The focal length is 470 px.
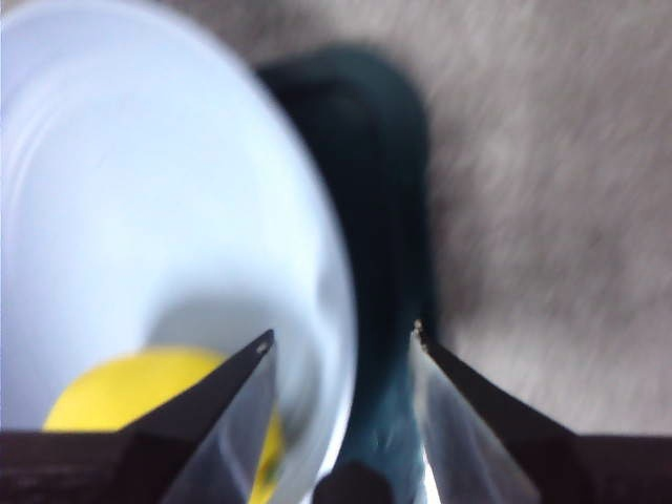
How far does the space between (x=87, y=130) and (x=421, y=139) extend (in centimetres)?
11.9

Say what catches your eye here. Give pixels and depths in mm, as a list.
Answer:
- lemon (138, 403): 131 mm
- plate (138, 210): 171 mm

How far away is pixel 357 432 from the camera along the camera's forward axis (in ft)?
0.497

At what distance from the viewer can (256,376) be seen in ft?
0.344

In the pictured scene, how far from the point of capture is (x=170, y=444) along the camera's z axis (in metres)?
0.068

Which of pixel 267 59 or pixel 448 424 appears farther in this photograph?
pixel 267 59

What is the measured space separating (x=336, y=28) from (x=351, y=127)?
0.031 metres

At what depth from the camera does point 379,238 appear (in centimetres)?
14.0

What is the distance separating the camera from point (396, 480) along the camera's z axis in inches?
5.81

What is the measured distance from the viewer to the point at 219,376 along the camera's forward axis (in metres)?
0.100

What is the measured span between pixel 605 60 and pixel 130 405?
15.3cm

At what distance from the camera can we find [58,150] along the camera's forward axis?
0.582 feet

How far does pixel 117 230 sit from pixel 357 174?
9.9cm

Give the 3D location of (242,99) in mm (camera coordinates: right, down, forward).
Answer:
(-29, -43, 135)

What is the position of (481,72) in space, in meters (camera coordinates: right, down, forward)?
(0.037, -0.048, 0.129)

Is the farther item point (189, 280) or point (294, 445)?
point (189, 280)

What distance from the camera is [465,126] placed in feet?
0.433

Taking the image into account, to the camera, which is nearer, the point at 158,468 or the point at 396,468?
the point at 158,468
